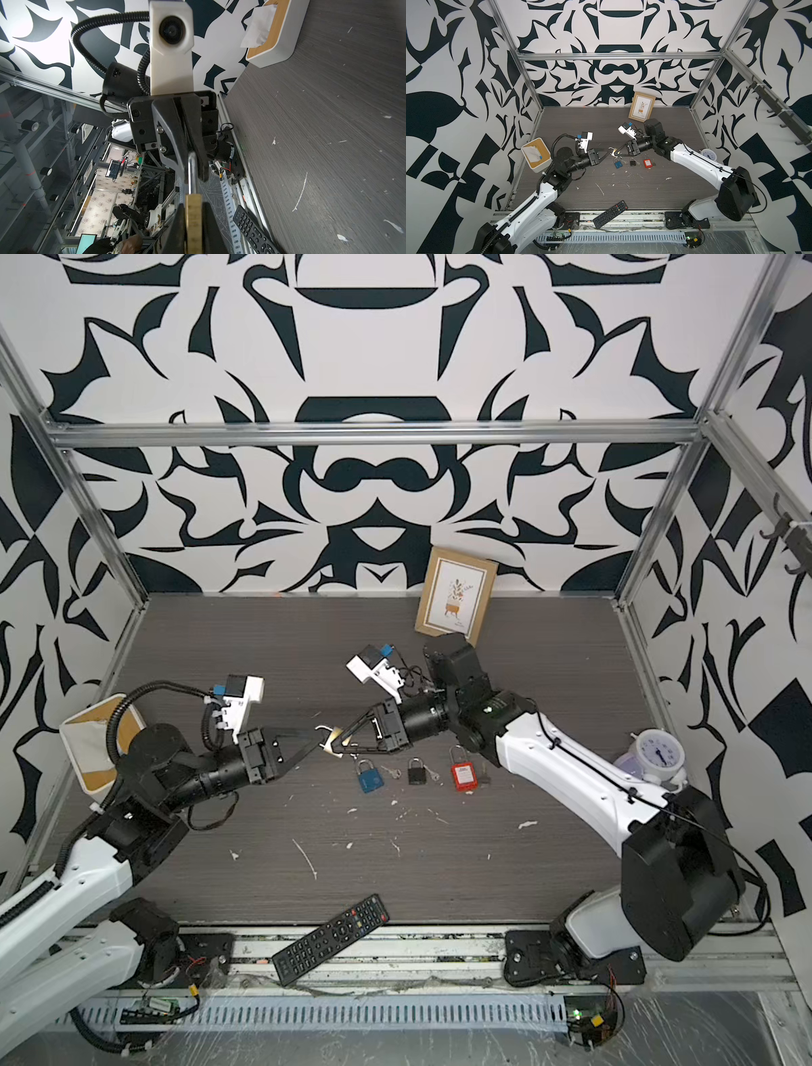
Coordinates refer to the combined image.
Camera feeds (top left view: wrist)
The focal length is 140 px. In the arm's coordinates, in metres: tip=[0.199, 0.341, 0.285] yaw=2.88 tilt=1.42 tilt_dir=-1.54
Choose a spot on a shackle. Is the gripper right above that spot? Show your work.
Shackle: pixel (193, 187)
Going straight down, the gripper lands at: (375, 241)
Error right in the picture ≈ 0.023 m (measured in the arm's xy plane; from this camera angle, the point appears left of the landing spot)
Error up in the picture ≈ 0.003 m
Picture right, in the arm's axes = (cos(yaw), sin(yaw)) = (cos(2.88), sin(2.88)) = (-0.966, 0.259)
Picture up, in the arm's axes = (-sin(yaw), cos(yaw)) = (-0.259, -0.966)
Move = error right × picture right + error up × picture up = 0.023 × (-0.966, 0.259) + 0.003 × (-0.259, -0.966) = (-0.023, 0.003) m
Goal = tip + move = (0.199, 0.341) + (-0.023, 0.003) = (0.176, 0.344) m
Length of the move = √((-0.023)² + 0.003²) = 0.023 m
Lined up (within 0.02 m)? 0.023 ≥ 0.02, so no
